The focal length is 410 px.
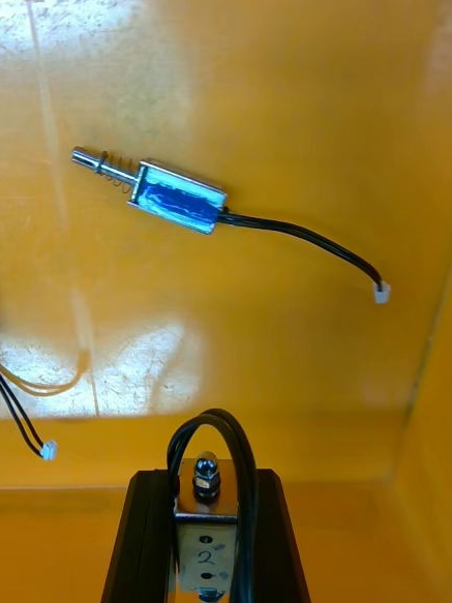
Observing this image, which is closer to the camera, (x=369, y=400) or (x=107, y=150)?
(x=107, y=150)

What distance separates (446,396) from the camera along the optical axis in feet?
0.587

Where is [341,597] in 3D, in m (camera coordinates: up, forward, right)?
(-0.129, 0.181, 0.050)

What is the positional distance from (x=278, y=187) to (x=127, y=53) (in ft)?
0.219

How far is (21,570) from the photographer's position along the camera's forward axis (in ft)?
0.612

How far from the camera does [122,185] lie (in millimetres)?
144

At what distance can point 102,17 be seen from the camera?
4.73 inches

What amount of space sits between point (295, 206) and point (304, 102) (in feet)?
0.116

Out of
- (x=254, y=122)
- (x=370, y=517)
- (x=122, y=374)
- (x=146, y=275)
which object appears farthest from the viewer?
(x=370, y=517)

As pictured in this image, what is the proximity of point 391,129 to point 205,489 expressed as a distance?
0.423 feet

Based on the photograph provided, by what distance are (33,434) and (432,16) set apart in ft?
0.773

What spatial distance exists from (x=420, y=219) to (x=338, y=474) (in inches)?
5.59

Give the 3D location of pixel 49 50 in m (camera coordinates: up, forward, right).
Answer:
(0.080, 0.123, -0.056)

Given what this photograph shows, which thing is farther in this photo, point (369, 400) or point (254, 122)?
point (369, 400)

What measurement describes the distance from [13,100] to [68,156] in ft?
0.079

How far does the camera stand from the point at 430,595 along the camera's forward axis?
0.600 ft

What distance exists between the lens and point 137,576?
7.2 cm

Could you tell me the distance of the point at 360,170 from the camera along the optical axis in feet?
0.481

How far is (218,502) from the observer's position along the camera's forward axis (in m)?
0.094

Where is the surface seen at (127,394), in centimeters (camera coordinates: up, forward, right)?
(-4.4, 19.1, -4.6)

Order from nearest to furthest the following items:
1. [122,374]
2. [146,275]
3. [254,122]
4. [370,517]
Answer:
1. [254,122]
2. [146,275]
3. [122,374]
4. [370,517]

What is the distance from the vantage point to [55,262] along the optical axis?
6.17 inches
